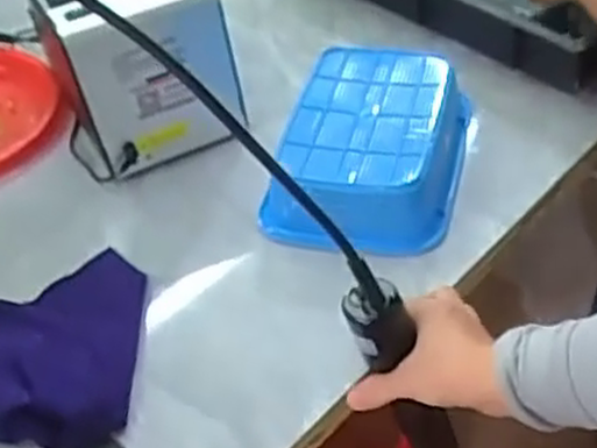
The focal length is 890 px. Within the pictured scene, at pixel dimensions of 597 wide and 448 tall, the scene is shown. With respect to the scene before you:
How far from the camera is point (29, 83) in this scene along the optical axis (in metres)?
0.851

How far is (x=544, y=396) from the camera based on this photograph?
46.9 centimetres

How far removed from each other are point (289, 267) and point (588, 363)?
0.899ft

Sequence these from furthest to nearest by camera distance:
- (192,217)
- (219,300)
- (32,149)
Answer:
(32,149) → (192,217) → (219,300)

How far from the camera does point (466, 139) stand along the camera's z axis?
75.9 centimetres

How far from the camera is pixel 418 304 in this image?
0.570 meters

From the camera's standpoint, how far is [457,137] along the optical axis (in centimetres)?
73.9

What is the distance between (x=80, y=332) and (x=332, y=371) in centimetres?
17.3

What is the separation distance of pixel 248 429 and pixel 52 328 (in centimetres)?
15.5

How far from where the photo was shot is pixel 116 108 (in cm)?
72.3

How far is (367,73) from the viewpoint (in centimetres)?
73.7

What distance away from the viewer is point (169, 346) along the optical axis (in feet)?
2.054

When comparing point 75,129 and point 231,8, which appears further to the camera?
point 231,8

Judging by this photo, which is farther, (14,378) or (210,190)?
(210,190)

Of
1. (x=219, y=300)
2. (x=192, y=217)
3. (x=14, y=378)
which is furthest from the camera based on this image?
(x=192, y=217)

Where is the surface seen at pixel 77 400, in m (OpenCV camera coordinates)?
(-0.136, 0.111, 0.579)

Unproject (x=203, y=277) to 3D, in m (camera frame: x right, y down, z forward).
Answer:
(-0.067, 0.039, 0.660)

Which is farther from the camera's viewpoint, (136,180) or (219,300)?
(136,180)

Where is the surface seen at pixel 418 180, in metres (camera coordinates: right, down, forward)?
(0.090, -0.032, 0.659)

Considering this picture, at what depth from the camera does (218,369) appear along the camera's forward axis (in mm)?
611

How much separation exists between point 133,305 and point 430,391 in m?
0.236

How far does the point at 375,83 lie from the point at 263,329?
0.765 feet
